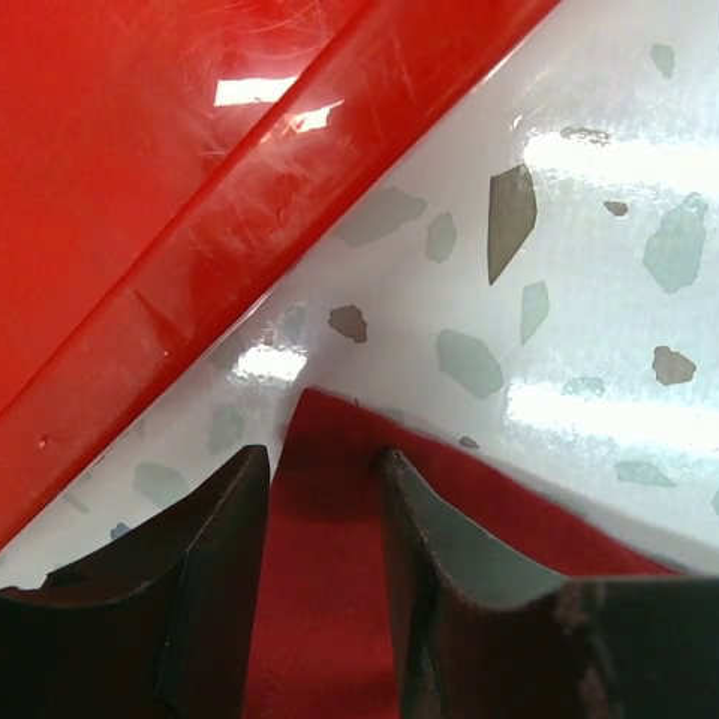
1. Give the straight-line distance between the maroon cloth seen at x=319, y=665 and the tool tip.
It's 7.2 cm.
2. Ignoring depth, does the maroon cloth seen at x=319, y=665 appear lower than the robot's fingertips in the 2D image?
Yes.
